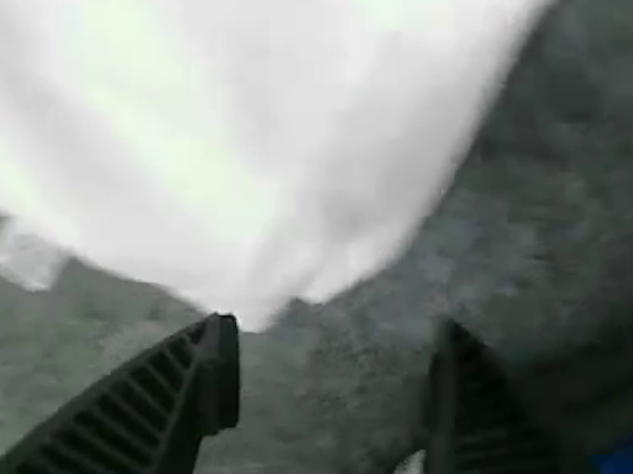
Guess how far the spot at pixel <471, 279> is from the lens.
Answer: approx. 20.5 centimetres
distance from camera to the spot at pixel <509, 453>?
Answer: approx. 9.7 centimetres
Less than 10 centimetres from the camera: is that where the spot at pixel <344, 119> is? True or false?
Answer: false
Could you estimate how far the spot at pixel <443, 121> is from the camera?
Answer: approx. 18.6 centimetres
